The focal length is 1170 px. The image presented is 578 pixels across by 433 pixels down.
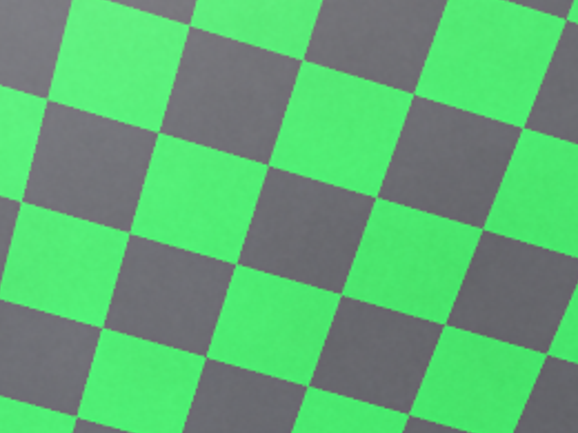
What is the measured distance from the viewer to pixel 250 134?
0.201 meters

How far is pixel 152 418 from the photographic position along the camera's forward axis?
0.730ft

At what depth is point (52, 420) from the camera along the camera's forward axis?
223 millimetres

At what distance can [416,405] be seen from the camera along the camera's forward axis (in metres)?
0.220

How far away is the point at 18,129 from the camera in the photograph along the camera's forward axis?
20.1cm
